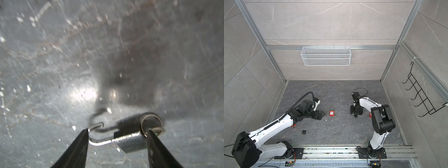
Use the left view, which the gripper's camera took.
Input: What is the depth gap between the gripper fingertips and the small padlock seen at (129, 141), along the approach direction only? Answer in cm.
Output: 0.7 centimeters
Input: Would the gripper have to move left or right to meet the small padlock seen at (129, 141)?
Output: Right
